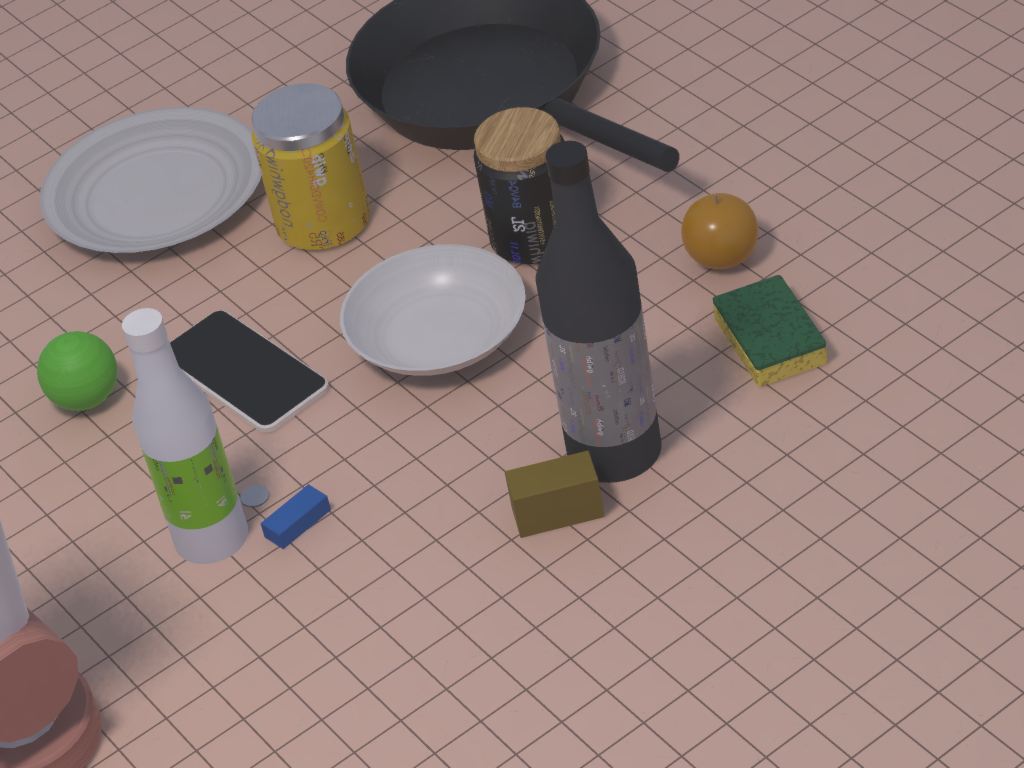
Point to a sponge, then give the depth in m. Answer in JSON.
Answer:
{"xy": [770, 330], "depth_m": 2.105}

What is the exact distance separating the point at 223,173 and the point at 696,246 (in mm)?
480

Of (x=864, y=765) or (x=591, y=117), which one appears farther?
(x=591, y=117)

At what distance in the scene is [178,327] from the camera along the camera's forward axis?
2.25 meters

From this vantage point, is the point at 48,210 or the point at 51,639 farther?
the point at 48,210

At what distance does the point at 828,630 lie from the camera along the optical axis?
190.0 centimetres

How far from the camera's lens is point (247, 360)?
7.203 ft

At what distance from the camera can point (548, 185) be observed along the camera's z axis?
2188 mm

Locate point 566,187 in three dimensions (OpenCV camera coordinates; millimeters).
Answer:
(39, -141, 1868)

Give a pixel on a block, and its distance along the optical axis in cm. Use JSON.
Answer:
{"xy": [295, 516], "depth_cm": 203.8}

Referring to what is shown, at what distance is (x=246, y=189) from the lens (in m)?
2.35

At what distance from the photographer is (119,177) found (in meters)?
2.41

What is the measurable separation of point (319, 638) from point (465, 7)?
2.564 feet

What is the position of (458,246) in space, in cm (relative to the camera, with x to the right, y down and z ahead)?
(-4.6, -11.8, 222.3)

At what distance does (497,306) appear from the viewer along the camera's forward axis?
2.20 m

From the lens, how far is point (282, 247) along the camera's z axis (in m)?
2.31

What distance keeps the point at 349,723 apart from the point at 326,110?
0.59m

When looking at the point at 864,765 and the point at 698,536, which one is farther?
the point at 698,536

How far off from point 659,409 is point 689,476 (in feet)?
0.27
